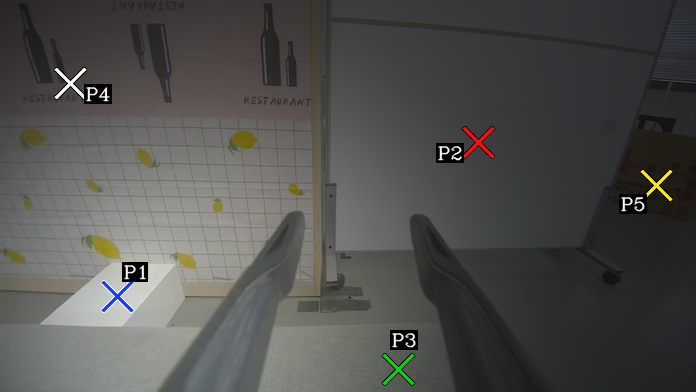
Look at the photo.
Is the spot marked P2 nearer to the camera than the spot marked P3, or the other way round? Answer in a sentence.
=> In this photo, of the spot marked P3 and the spot marked P2, the one closer to the camera is the spot marked P3.
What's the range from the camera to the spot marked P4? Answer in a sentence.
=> The estimated depth of the spot marked P4 from the camera is 65cm.
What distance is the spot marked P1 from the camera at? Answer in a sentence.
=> The depth of the spot marked P1 is 72cm.
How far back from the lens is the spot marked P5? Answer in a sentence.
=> The range from the camera to the spot marked P5 is 158cm.
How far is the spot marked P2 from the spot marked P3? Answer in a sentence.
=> A string stretched from the spot marked P2 to the spot marked P3 would measure 80cm.
